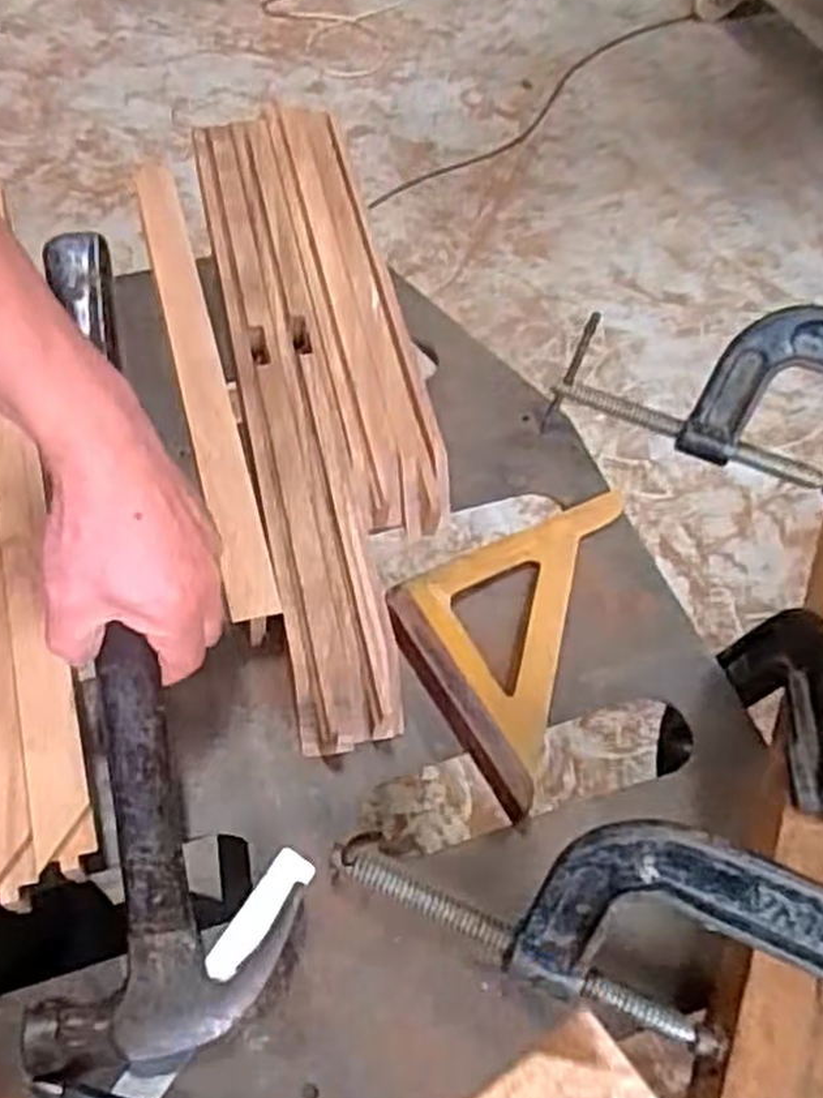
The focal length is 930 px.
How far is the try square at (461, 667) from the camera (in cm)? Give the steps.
Endpoints: (609, 489), (509, 818)
Actual size ≈ 20.0 cm
Size in the image = sqrt((609 - 509)^2 + (818 - 489)^2) = 344 px
Depth = focal length * actual size / size in the image = 930 * 20.0 / 344 = 54.1 cm
